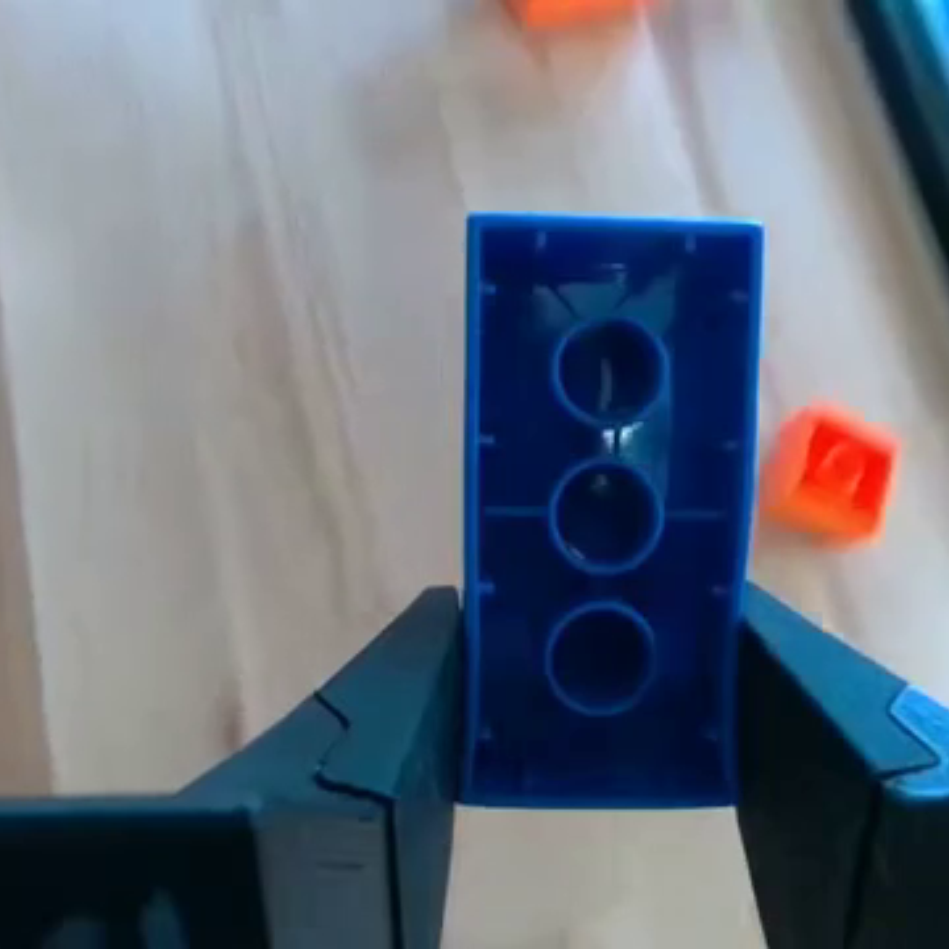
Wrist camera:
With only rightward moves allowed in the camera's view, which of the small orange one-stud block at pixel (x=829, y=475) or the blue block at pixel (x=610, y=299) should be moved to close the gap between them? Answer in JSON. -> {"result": "the blue block"}
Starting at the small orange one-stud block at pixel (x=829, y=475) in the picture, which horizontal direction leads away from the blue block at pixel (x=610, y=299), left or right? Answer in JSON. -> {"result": "right"}
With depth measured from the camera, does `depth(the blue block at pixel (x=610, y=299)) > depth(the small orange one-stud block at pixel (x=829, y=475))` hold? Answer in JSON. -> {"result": "no"}
